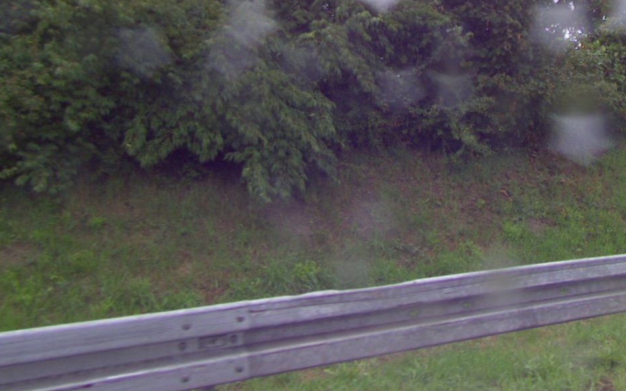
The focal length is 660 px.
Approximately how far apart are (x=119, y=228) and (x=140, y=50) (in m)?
1.68

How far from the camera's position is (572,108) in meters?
10.4

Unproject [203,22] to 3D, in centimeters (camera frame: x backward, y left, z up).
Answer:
(-670, 110, 169)

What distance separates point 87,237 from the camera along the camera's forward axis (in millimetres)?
6018

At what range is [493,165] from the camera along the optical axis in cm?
863

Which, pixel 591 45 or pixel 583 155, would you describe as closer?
pixel 583 155

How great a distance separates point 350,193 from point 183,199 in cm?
188

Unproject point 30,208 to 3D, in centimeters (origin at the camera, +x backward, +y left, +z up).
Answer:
(-614, 245, -10)

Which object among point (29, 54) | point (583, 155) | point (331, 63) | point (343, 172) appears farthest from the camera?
point (583, 155)

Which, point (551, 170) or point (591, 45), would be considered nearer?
point (551, 170)

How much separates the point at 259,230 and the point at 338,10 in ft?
8.37

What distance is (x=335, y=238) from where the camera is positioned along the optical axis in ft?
22.6

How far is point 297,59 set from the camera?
275 inches

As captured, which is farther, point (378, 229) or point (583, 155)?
point (583, 155)

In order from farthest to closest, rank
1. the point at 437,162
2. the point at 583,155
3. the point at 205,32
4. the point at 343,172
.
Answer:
the point at 583,155
the point at 437,162
the point at 343,172
the point at 205,32

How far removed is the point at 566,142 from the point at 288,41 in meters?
5.18

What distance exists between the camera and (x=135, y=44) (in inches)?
255

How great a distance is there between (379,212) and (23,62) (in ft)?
12.3

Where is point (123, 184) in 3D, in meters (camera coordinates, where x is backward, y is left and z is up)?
(-6.82, 1.86, 0.12)

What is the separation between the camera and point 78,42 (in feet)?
20.8

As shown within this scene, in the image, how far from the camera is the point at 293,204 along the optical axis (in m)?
7.19

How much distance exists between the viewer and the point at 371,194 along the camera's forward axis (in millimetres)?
7566

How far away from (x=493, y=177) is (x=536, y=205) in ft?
2.11
